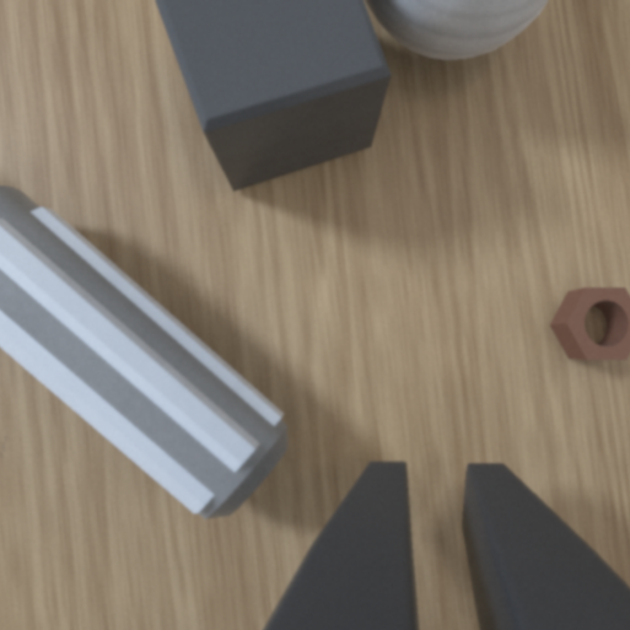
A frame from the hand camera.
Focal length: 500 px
Give the depth of the nut relative to the camera. I need it in mm. Reply in plain English.
I'd say 116 mm.
How far forward until the jaws are level with the block (mm)? Reply in plain English.
It's 8 mm.
Does the TCP fall short of the point at column 623, row 19 after 100 mm along its heading? (Y/N)
N
Left or right: where is the nut relative to the jaws? Reply in plain English.
For the nut, it's right.
From the fingertips, how would one move along the gripper's axes to arrive at the screwdriver (mm)? Reply in plain English.
It needs 58 mm to the left, 33 mm up and 5 mm back.
Tell me if the tool tip is pointed at the block with no more than 30 mm of miss. (Y/N)
N
I need to know whether the point at column 340, row 265 is less than 100 mm from the hand's fingertips. (Y/N)
Y
